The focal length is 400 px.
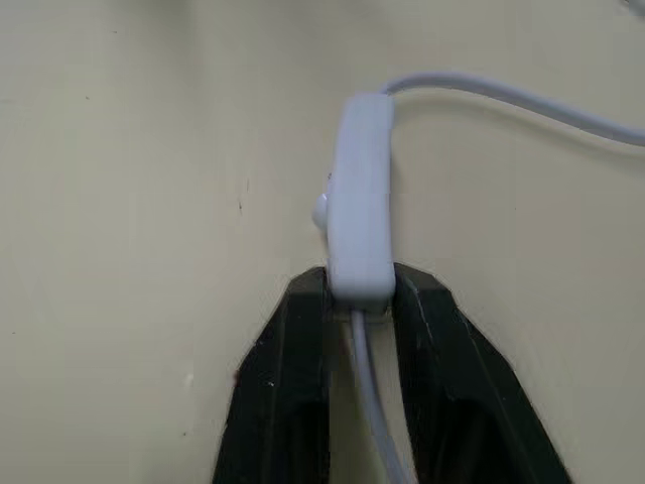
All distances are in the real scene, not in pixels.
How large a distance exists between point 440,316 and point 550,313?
0.188 feet

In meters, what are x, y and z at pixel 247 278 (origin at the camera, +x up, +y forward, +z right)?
(-0.010, 0.107, -0.019)

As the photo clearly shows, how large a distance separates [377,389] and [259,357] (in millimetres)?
35

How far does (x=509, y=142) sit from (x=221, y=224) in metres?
0.10

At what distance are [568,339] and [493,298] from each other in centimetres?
2.3

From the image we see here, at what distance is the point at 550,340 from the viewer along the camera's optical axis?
10.7 cm

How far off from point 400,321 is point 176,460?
59 mm

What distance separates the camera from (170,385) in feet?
0.31

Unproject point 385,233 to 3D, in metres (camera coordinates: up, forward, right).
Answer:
(0.002, 0.089, 0.015)

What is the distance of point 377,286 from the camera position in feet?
0.27

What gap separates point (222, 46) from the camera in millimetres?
145

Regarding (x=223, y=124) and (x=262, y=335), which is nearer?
(x=262, y=335)

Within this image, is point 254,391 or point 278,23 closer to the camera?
point 254,391

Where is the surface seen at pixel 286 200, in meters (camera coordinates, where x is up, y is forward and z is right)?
(0.012, 0.119, -0.009)

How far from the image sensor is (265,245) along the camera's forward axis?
112 millimetres

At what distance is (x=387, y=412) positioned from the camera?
9.0 cm

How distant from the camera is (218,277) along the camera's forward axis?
10.7 centimetres

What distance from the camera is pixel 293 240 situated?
11.3 cm

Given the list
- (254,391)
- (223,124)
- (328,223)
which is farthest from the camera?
(223,124)

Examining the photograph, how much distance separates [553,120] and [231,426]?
0.457 feet

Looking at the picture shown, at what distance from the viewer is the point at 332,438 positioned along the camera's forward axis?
0.09 m

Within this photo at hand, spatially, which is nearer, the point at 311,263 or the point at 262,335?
the point at 262,335

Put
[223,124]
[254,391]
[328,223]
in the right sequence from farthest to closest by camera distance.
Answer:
1. [223,124]
2. [328,223]
3. [254,391]
